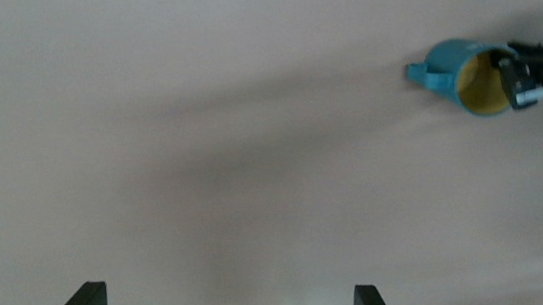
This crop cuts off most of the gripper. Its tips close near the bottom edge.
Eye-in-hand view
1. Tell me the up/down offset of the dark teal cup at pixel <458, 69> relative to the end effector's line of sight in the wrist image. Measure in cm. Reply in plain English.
Estimate: 10.6cm up.
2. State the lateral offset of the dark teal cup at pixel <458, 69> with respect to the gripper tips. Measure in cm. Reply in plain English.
Looks like 23.1cm right.
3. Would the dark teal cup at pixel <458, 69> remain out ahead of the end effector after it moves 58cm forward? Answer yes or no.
no
